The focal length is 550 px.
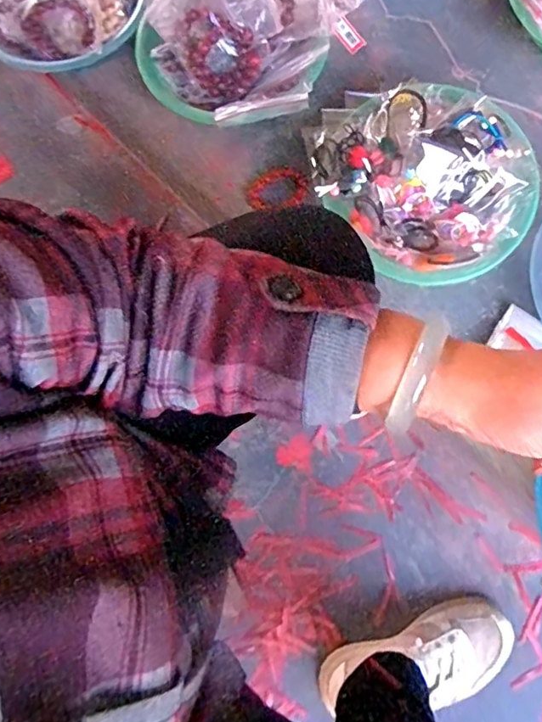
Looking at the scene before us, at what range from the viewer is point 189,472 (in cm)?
45.4

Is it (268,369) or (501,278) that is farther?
(501,278)

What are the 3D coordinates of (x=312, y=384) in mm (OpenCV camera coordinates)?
(24, 11, 314)

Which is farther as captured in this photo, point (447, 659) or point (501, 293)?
point (447, 659)

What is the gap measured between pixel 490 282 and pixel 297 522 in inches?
16.74

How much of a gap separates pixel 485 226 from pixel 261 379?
1.194ft

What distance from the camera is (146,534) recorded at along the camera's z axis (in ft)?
1.025

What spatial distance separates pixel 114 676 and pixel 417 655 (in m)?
0.541

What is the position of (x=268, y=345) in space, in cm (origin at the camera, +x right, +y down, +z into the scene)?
(0.0, -1.1, 31.5)

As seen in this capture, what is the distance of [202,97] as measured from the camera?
65.6 cm

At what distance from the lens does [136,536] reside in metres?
0.301

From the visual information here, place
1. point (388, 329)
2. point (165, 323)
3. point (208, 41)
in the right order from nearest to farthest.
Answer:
point (388, 329) < point (165, 323) < point (208, 41)

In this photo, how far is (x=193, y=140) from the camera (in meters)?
0.770

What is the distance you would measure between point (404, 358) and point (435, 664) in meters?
0.548

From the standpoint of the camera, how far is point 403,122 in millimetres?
586

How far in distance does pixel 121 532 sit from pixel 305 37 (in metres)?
0.574

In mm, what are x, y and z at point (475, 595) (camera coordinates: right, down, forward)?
(275, 303, 772)

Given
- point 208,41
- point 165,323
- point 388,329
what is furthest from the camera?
point 208,41

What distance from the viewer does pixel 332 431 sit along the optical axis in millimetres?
830

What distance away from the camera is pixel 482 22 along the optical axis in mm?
721

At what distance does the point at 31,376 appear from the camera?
27.1 cm

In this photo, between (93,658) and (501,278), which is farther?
(501,278)

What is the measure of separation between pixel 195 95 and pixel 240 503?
560 millimetres
